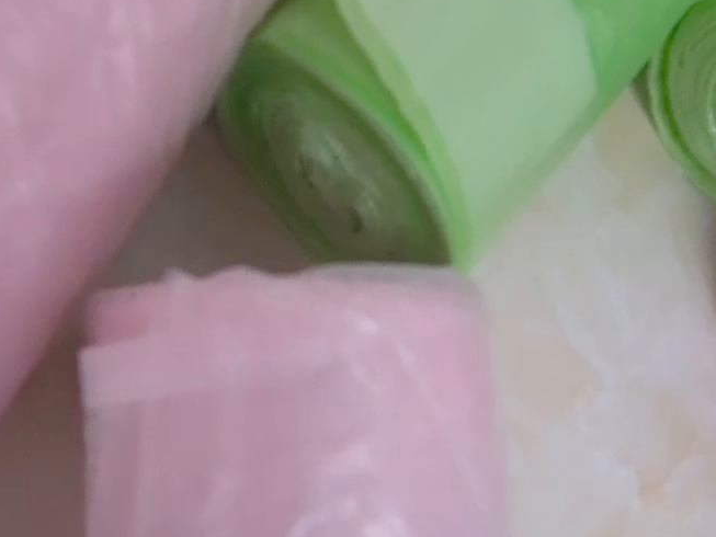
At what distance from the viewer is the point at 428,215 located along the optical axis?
0.281 ft

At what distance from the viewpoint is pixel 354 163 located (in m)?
0.089

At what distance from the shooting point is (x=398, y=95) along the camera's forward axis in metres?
0.082

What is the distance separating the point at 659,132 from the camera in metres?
0.150

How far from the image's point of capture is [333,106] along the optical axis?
0.084 meters

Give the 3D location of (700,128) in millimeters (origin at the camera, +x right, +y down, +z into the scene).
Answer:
(61, -23, 143)

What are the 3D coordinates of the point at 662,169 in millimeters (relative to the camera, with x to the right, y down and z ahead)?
(58, -17, 151)

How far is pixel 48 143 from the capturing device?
5.9 cm

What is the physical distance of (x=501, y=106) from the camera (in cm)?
8.7

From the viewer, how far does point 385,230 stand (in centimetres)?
9.3

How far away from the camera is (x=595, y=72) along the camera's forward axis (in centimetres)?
9.6

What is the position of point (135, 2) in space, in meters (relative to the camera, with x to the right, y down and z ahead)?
(-0.020, -0.022, 0.064)
